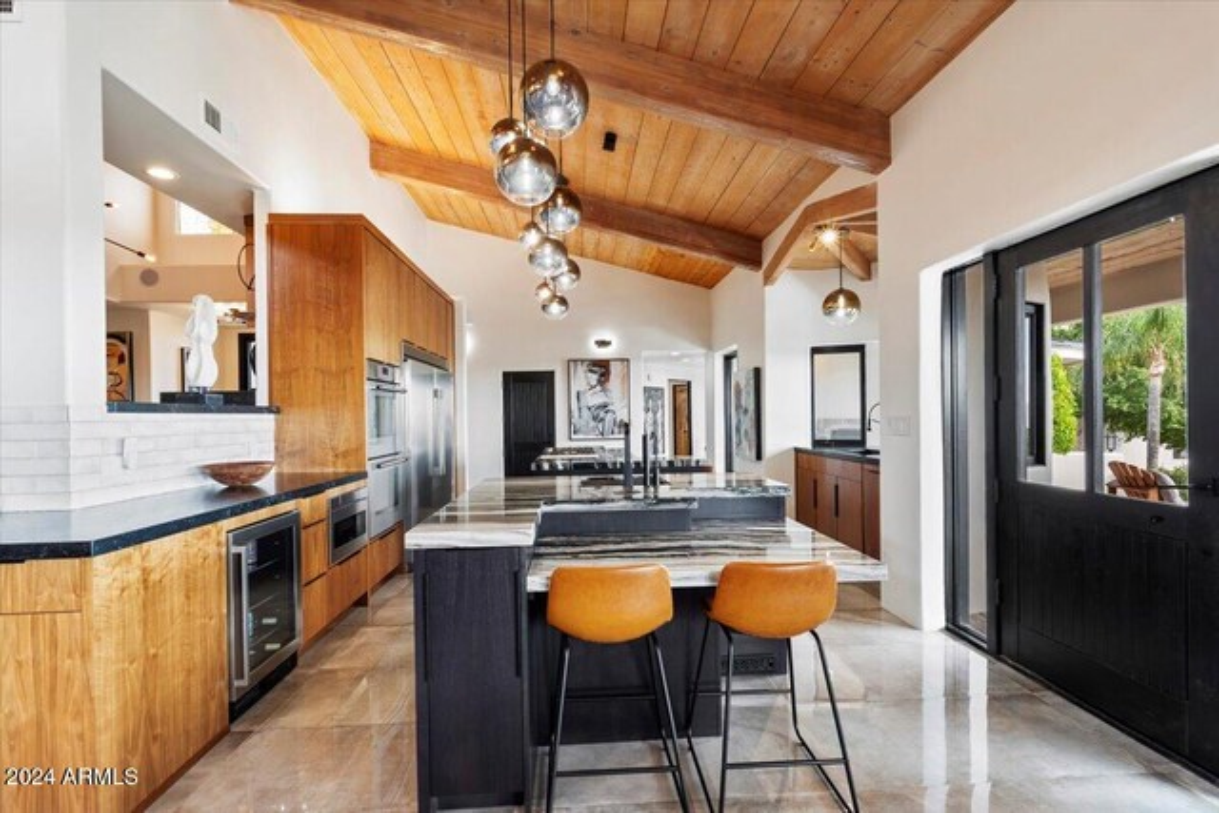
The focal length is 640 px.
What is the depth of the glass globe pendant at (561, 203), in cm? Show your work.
Edges: (575, 192), (545, 233)
True size: about 26.5 cm
Size in pixels = sqrt((575 - 545)^2 + (233 - 192)^2) = 51 px
Distance from the camera = focal length * true size / size in pixels = 640 * 26.5 / 51 = 332.5 cm
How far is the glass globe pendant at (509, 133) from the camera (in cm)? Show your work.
Edges: (489, 146), (522, 122)
True size: about 17.3 cm
Size in pixels = sqrt((522 - 489)^2 + (146 - 122)^2) = 41 px
Distance from the camera = focal length * true size / size in pixels = 640 * 17.3 / 41 = 270.0 cm
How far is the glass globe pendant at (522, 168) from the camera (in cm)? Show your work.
Edges: (526, 137), (526, 207)
True size: about 26.5 cm
Size in pixels = 207 - 137 = 70 px
Distance from the camera = focal length * true size / size in pixels = 640 * 26.5 / 70 = 242.3 cm
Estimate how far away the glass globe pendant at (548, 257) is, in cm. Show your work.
Edges: (535, 271), (563, 243)
True size: about 24.7 cm
Size in pixels = sqrt((563 - 535)^2 + (271 - 243)^2) = 40 px
Distance from the camera = focal length * true size / size in pixels = 640 * 24.7 / 40 = 395.2 cm
